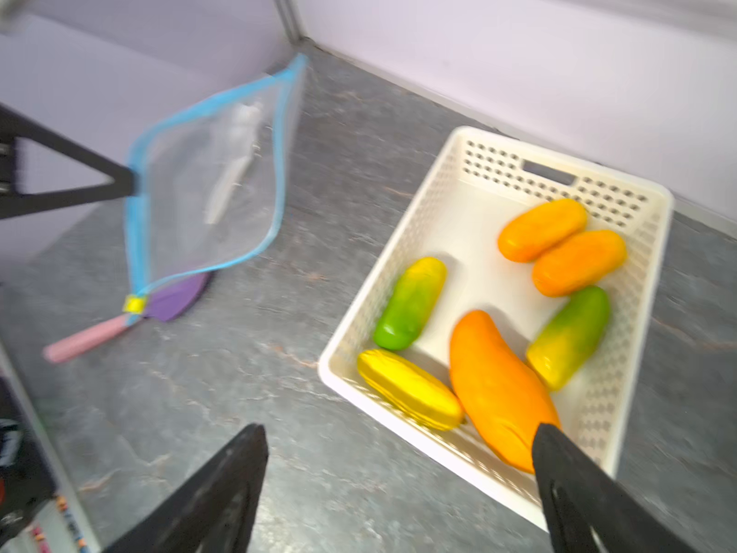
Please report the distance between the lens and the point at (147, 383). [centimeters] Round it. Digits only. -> 43
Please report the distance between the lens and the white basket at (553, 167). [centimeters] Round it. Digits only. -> 36
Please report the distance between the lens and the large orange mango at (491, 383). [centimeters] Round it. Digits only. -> 29
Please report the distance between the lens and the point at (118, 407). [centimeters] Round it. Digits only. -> 42
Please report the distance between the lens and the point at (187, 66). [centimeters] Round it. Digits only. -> 62
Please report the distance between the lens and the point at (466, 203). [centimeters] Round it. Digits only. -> 44
